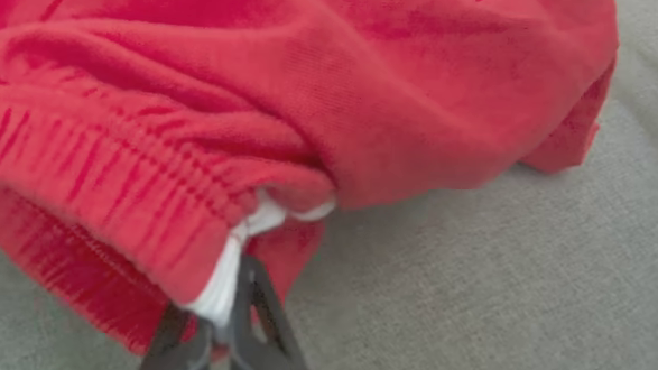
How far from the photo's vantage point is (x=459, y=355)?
164 millimetres

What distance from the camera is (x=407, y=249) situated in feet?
0.600

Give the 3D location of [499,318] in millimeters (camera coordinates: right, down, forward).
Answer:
(50, 41, 179)

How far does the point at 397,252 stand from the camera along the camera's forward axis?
0.593ft

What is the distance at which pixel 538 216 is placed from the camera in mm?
215

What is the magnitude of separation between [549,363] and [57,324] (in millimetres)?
141

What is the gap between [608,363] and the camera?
183 mm

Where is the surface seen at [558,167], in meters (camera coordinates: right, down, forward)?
(0.085, -0.006, 0.231)

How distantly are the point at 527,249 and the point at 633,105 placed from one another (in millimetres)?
127

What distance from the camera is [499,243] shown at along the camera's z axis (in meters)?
0.199

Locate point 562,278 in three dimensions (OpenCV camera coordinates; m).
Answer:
(0.075, 0.031, 0.199)

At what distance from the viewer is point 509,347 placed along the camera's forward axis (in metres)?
0.173

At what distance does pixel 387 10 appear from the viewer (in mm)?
140

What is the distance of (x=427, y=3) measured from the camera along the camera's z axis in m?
0.142
